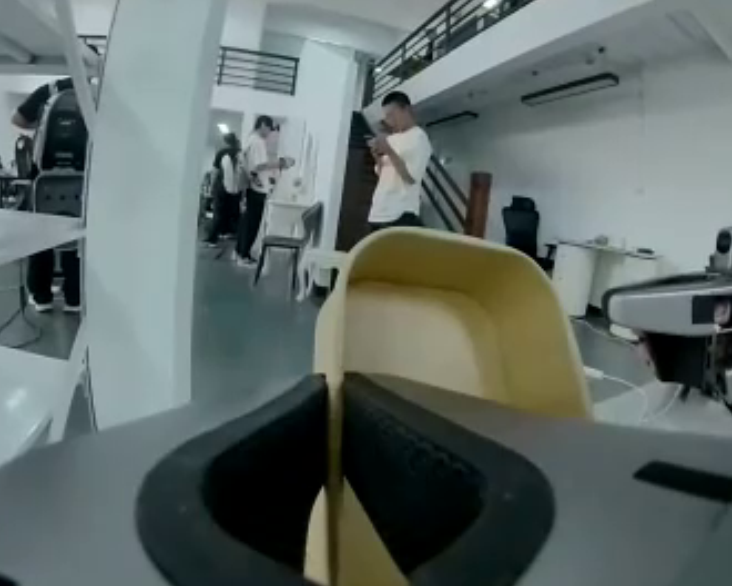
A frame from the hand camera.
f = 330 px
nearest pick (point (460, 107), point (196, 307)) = Point (196, 307).
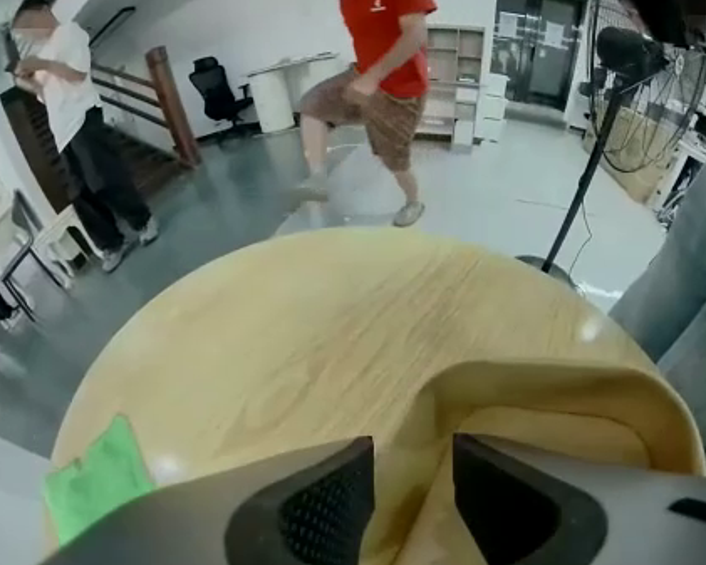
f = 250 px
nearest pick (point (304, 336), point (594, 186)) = Point (304, 336).
